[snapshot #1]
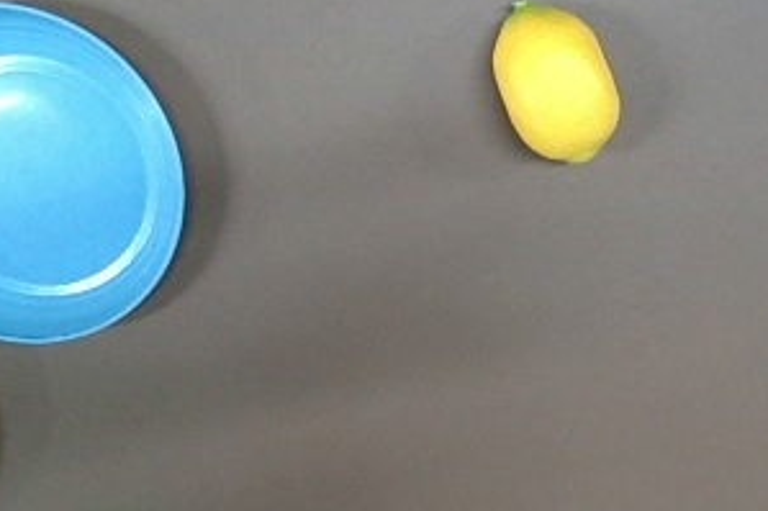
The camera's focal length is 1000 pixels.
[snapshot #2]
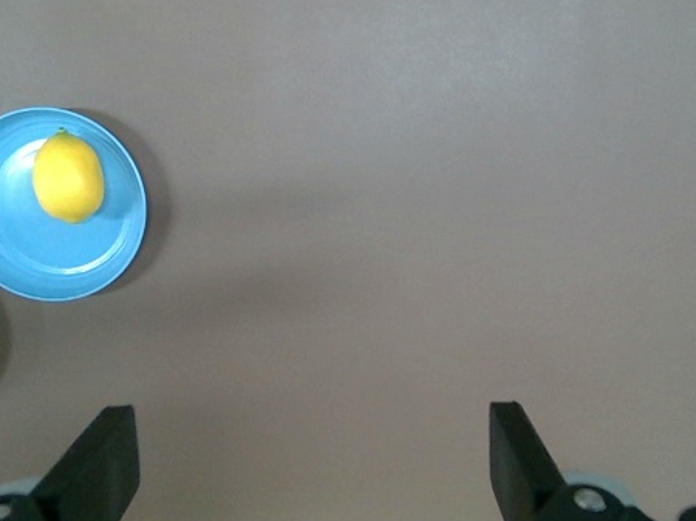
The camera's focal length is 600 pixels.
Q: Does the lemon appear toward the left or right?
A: Left.
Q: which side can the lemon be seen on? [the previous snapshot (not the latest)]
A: Right.
